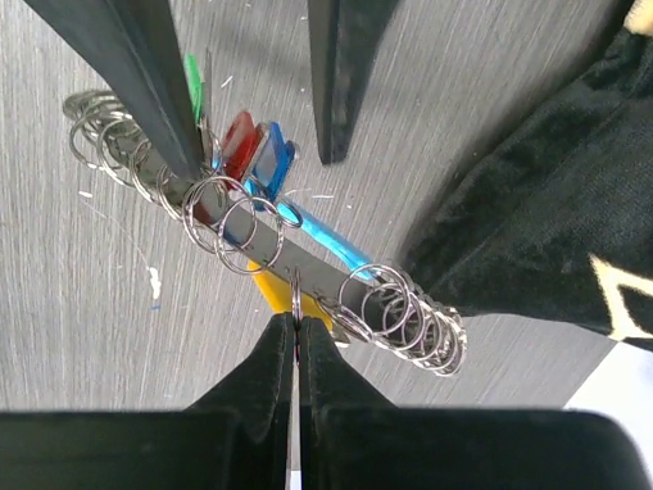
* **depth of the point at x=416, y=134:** 0.38 metres.
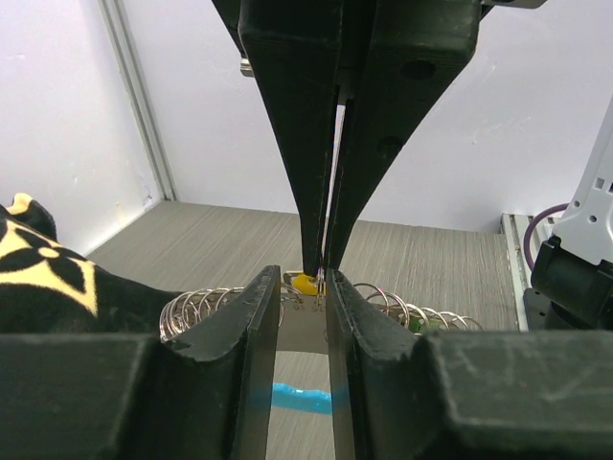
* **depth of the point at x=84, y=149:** 0.69 metres.
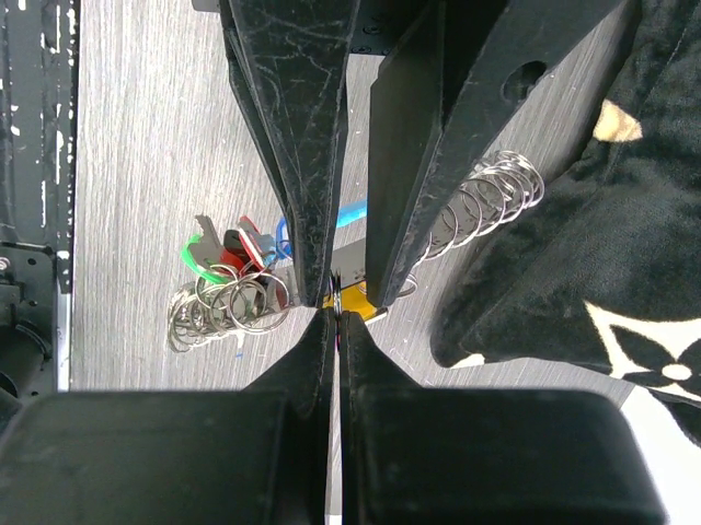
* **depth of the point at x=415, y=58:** 0.10 metres.
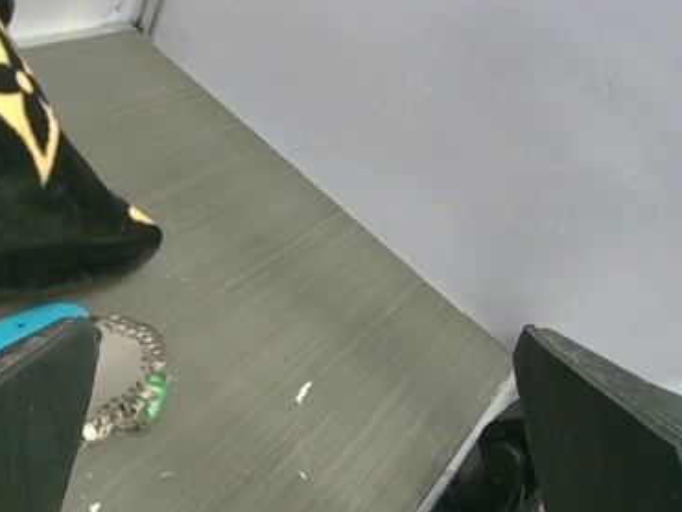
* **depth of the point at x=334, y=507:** 0.64 metres.
